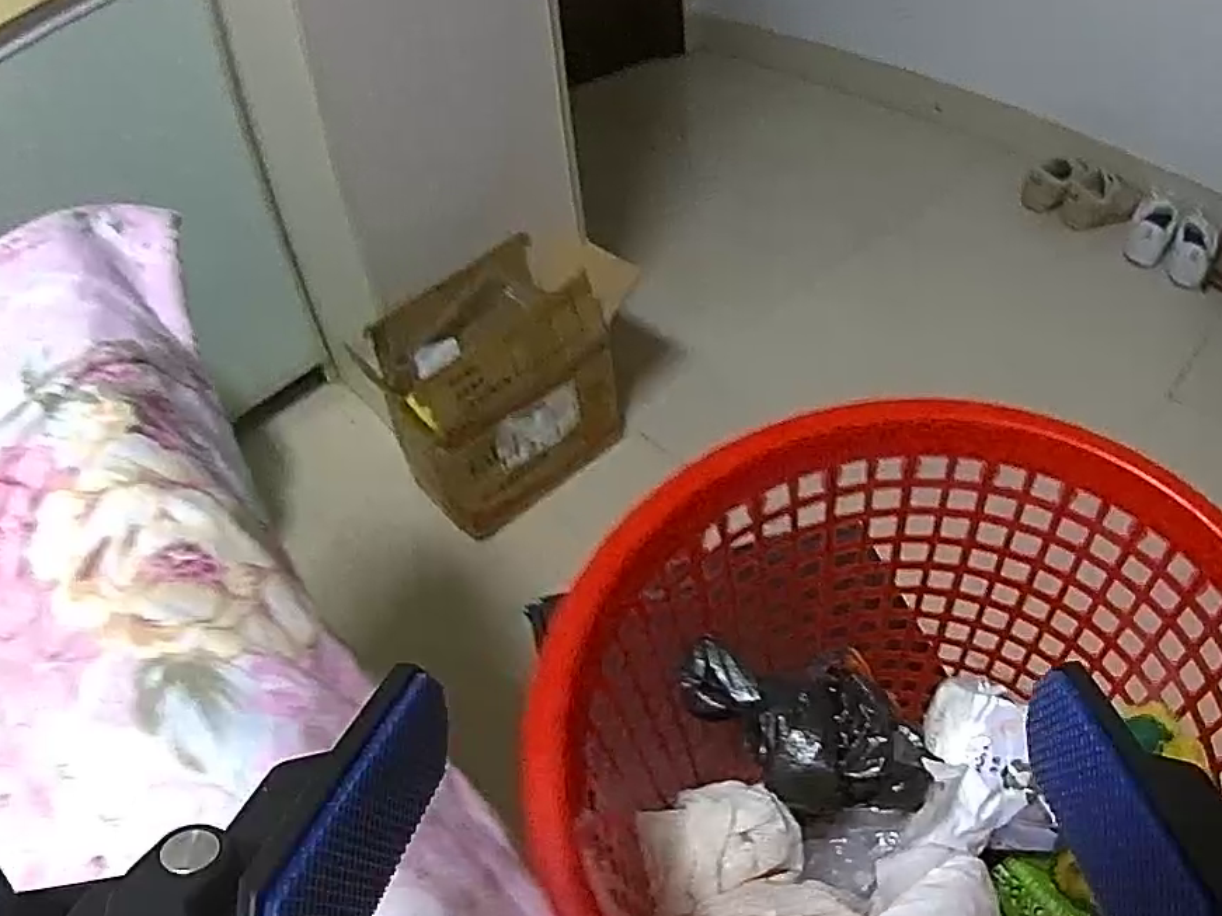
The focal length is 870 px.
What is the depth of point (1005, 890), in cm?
24.8
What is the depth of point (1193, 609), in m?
0.233
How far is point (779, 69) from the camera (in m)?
2.123
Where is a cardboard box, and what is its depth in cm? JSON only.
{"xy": [493, 373], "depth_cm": 95.9}
